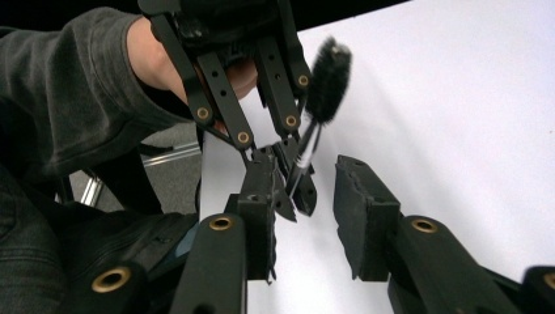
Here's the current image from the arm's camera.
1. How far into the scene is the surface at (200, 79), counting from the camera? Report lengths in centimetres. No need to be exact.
It's 15 centimetres away.
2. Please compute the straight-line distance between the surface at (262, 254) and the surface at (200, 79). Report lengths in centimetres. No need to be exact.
Roughly 11 centimetres.
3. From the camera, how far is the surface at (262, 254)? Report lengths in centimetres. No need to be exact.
Roughly 8 centimetres from the viewpoint.
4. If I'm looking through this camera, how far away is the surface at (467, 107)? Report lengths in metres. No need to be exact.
Depth: 0.29 metres.
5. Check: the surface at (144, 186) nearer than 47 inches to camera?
Yep.
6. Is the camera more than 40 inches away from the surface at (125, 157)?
Nope.
